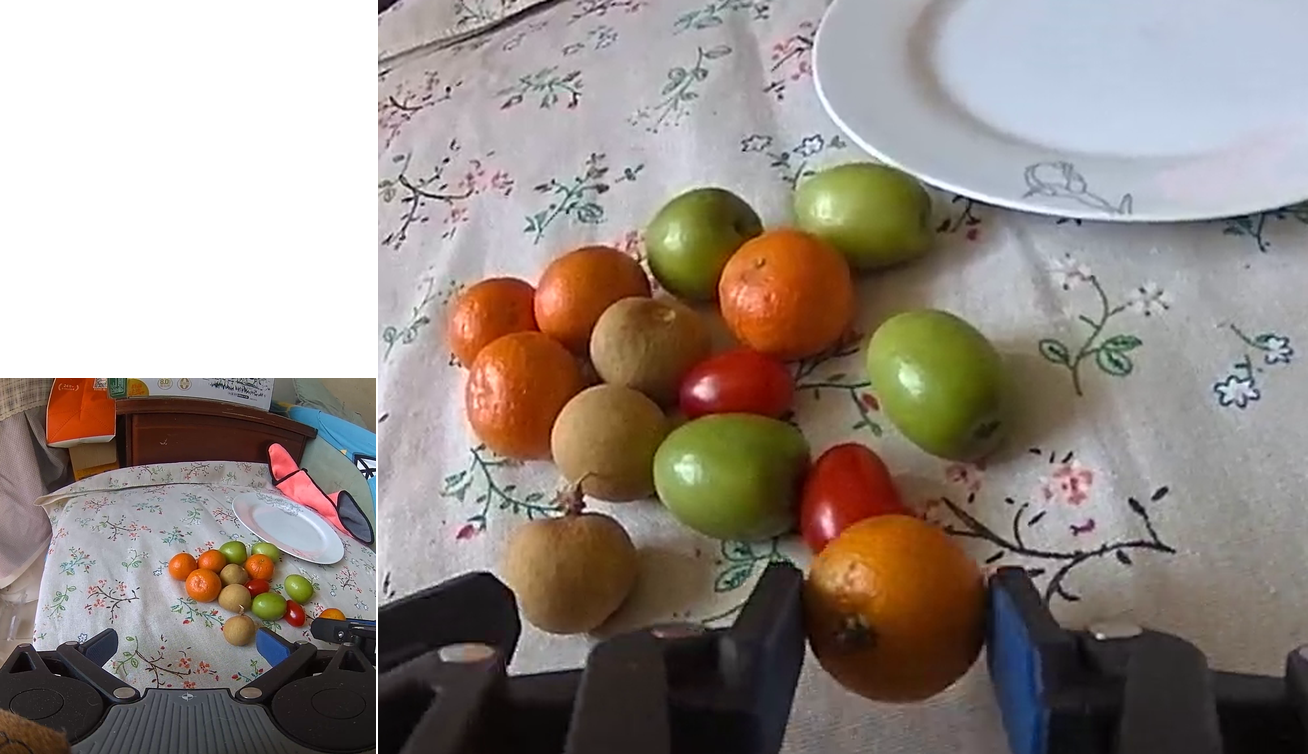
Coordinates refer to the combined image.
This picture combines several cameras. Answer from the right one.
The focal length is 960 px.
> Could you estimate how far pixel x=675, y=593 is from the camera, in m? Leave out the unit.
0.211
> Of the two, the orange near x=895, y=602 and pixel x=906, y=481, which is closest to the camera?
orange near x=895, y=602
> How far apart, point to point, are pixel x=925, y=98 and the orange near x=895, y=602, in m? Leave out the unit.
0.188
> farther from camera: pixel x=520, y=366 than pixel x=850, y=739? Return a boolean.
true
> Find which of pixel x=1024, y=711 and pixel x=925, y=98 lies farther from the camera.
pixel x=925, y=98
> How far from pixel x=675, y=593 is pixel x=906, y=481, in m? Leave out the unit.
0.057
